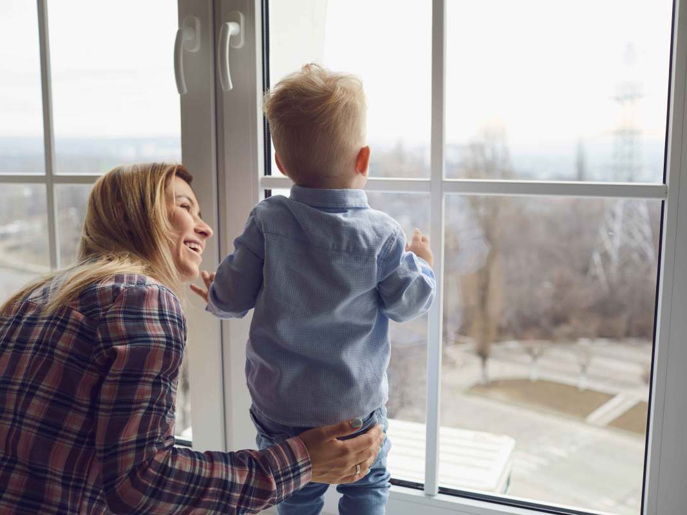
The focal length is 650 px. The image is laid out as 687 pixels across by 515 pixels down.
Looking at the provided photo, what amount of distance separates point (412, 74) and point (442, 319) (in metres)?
0.42

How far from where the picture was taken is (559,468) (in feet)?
4.94

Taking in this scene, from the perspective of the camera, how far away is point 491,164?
1.61 metres

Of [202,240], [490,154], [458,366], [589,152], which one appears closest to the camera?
[202,240]

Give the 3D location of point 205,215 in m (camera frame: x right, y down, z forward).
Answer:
(-0.26, -0.08, 1.22)

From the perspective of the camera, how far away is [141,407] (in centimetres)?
80

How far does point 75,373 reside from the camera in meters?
0.84

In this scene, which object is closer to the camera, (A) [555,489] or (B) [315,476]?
(B) [315,476]

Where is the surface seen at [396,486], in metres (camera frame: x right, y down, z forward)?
(0.10, 0.42, 1.18)

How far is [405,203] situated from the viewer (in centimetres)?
121

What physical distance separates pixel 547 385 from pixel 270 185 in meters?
1.44

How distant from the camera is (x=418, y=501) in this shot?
1146mm

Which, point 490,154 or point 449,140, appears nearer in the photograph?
point 449,140

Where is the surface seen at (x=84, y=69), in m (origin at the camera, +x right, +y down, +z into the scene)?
(-0.54, -0.39, 1.34)

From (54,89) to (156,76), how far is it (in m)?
0.23

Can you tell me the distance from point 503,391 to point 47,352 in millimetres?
1678

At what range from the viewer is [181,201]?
1046 millimetres

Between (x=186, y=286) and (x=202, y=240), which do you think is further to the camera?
(x=186, y=286)

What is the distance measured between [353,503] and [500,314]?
1.50 meters

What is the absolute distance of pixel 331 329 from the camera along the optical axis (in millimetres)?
917

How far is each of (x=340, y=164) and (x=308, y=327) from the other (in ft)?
0.77

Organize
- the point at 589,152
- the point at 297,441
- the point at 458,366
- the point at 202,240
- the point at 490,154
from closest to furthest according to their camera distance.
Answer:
the point at 297,441 → the point at 202,240 → the point at 589,152 → the point at 490,154 → the point at 458,366

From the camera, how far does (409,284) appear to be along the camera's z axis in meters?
0.91
